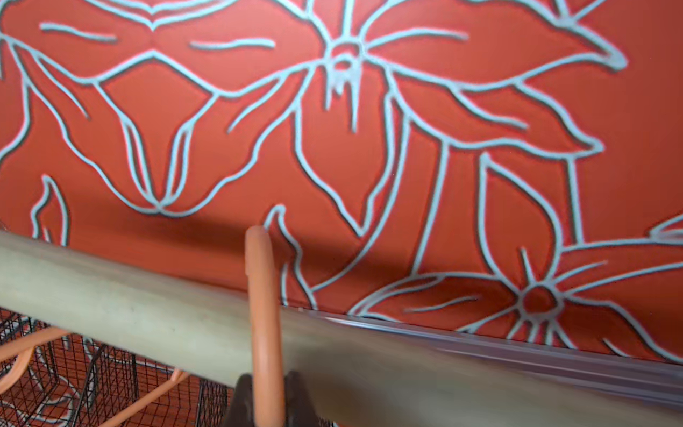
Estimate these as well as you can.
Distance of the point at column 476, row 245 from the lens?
15.5 inches
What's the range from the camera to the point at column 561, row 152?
14.2 inches
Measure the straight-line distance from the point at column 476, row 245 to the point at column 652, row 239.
5.9 inches
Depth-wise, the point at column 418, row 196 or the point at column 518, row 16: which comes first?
The point at column 518, row 16
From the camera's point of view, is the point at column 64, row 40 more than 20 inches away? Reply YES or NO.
NO
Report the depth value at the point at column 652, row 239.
15.6 inches
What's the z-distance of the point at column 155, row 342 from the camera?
4.8 inches
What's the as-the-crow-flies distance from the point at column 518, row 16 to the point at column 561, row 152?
4.7 inches
